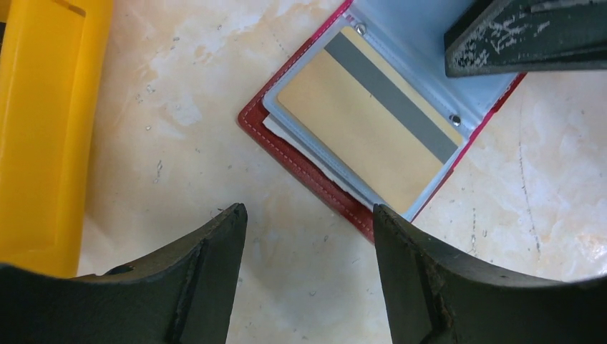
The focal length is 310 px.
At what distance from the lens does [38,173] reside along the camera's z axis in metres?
0.108

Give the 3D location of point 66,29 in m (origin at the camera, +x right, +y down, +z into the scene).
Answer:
(-0.089, -0.052, 0.112)

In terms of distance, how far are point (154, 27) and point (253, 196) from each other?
9.7cm

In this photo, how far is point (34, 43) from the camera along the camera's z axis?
10.6 cm

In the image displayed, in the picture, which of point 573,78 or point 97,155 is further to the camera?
point 573,78

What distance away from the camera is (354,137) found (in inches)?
6.06

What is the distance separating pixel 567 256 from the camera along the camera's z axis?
0.592 ft

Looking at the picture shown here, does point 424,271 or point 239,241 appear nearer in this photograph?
point 424,271

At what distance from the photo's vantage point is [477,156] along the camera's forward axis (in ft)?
0.573

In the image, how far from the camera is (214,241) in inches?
3.95

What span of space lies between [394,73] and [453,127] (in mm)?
43

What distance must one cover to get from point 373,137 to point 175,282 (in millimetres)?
113

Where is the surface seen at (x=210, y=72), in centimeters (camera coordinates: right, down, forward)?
(-4.9, -5.0, 15.5)

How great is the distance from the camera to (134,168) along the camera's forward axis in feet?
0.485

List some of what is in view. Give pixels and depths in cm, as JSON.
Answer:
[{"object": "pale beige credit card", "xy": [358, 122], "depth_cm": 15.5}]

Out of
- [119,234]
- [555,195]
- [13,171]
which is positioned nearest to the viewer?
[13,171]

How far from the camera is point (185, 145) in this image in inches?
5.97

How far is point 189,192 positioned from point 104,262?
50 mm
